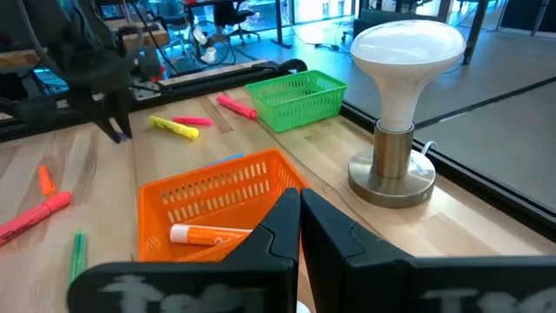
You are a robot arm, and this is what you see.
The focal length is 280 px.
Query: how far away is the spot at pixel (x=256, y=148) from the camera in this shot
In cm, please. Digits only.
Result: 43.5
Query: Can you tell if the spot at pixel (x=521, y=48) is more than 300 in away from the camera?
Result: no
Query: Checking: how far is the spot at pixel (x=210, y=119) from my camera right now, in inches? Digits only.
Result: 20.6
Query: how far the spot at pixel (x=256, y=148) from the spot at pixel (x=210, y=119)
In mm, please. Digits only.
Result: 138
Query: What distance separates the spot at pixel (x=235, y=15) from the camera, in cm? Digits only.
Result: 416.0
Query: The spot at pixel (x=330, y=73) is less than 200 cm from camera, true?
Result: no
